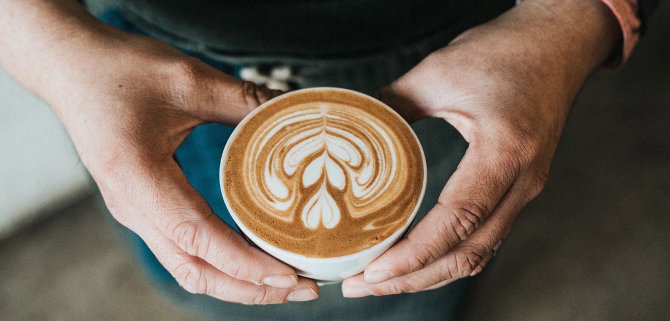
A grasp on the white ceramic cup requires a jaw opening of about 3.5 in.
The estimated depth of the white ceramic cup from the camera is 12.9 in.
